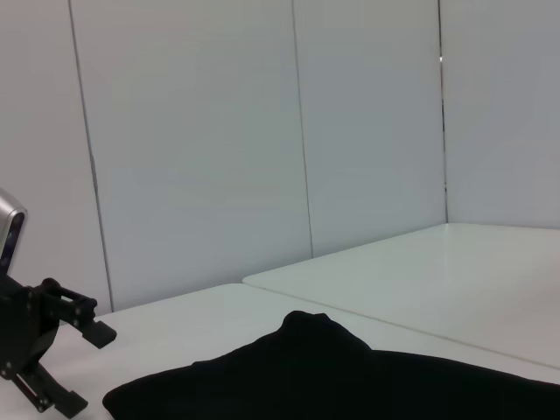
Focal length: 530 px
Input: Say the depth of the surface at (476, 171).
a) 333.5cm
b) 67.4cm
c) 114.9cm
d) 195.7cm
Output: c)
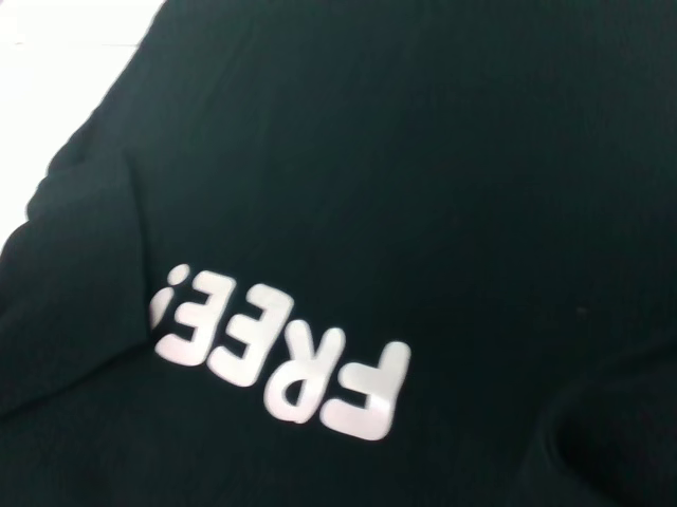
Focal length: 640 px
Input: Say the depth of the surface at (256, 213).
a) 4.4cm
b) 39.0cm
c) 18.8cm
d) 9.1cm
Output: b)
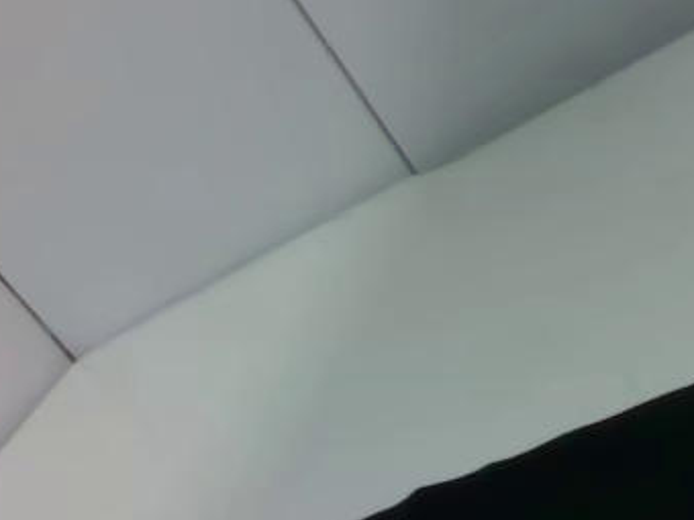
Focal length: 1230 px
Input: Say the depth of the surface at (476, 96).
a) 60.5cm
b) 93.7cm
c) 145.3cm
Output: b)
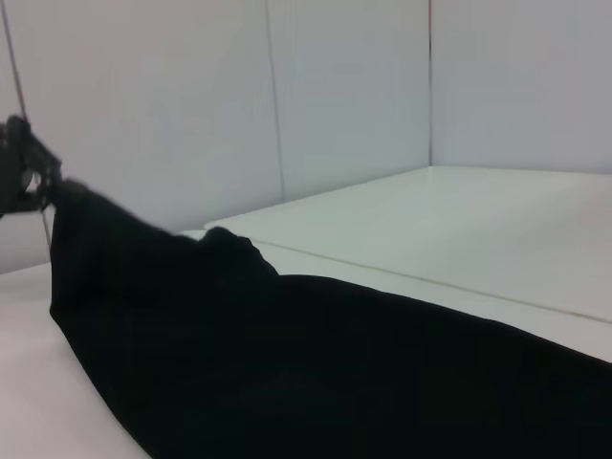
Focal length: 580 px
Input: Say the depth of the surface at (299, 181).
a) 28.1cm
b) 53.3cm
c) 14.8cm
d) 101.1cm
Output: d)
